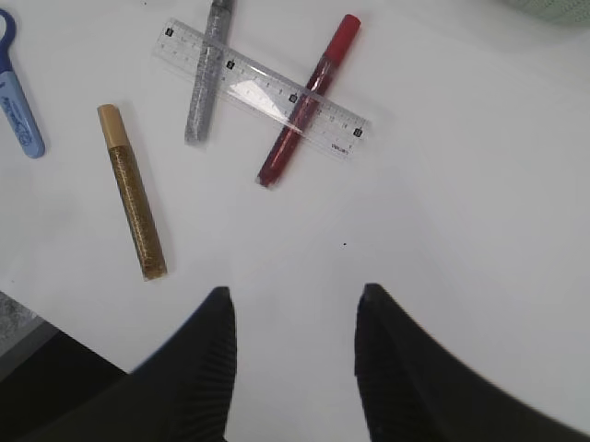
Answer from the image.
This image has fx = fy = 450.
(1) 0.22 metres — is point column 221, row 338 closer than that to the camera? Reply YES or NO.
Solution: YES
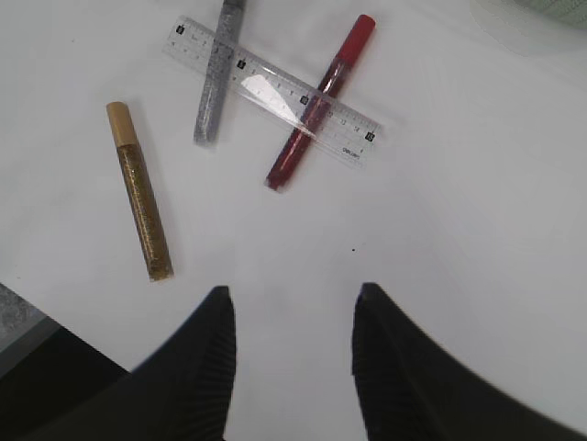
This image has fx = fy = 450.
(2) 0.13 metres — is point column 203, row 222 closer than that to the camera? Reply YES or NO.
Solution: NO
